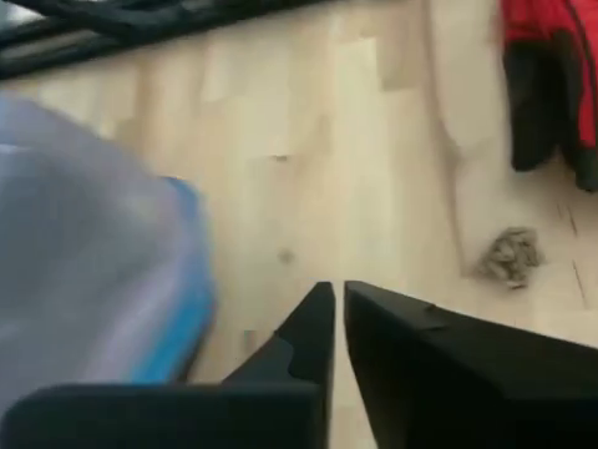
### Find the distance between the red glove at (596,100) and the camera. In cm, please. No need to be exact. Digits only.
25

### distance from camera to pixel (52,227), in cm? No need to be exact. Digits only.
14

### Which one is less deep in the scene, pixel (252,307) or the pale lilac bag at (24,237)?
pale lilac bag at (24,237)

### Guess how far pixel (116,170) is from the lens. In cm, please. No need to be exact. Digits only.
16

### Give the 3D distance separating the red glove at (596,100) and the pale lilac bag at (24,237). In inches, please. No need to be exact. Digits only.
12

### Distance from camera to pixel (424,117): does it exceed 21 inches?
No

